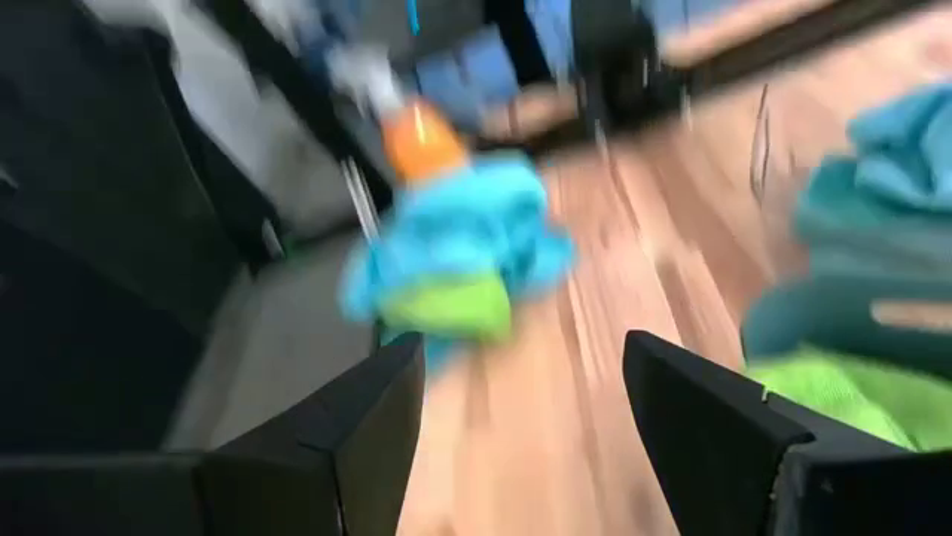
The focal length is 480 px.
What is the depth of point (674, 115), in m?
0.603
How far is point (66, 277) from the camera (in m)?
1.772
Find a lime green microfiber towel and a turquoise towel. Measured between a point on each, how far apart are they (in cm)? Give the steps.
Lime green microfiber towel: pixel (454, 305), depth ≈ 48.4 cm
Turquoise towel: pixel (467, 228), depth ≈ 49.8 cm
Gap across the image ≈ 8.0 cm
Depth gap = 49.8 - 48.4 = 1.4 cm
Distance = √(gap across the image² + depth gap²) = √(8.0² + 1.4²) = 8.1 cm
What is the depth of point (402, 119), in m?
0.492
